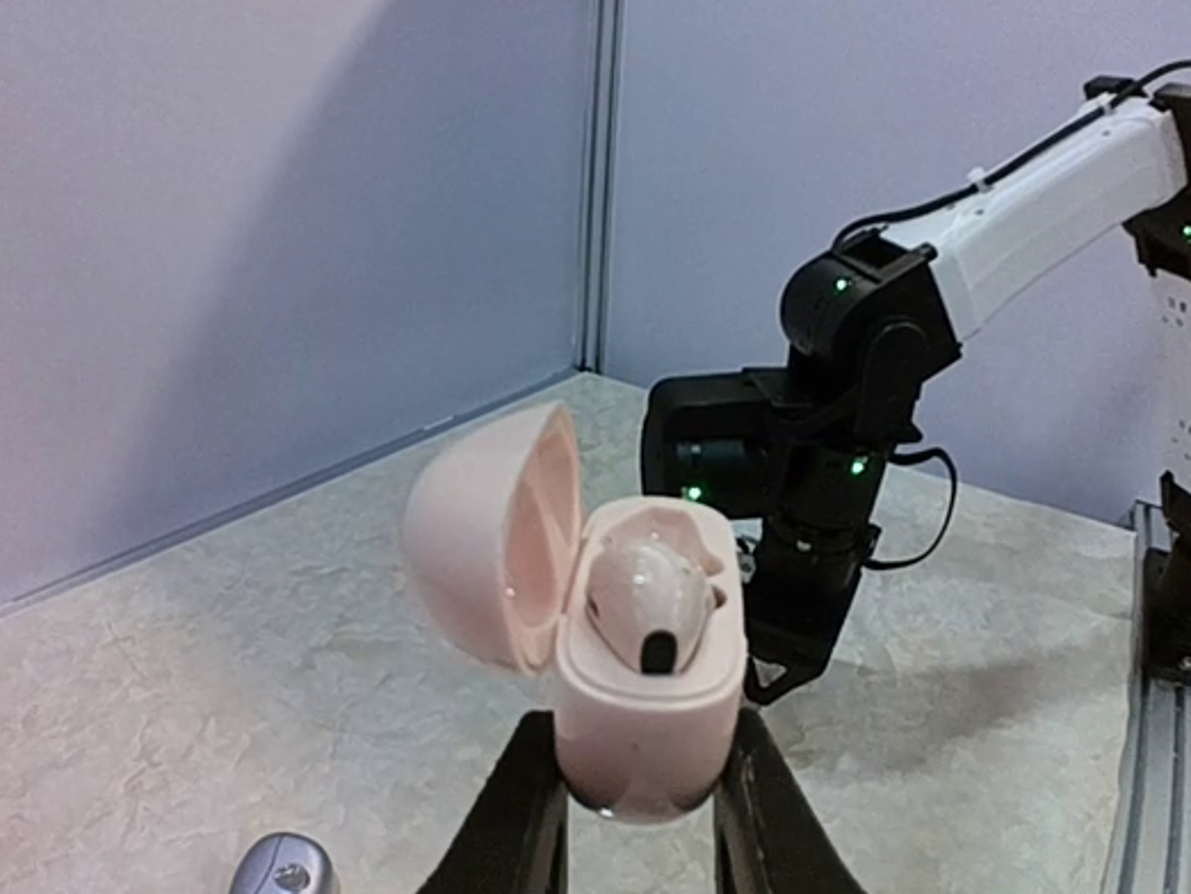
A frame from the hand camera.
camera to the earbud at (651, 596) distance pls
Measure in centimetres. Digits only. 7.7
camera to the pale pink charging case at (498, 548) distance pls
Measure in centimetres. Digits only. 7.3
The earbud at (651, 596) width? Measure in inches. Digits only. 0.5
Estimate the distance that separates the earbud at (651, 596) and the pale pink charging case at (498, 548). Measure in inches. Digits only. 0.7
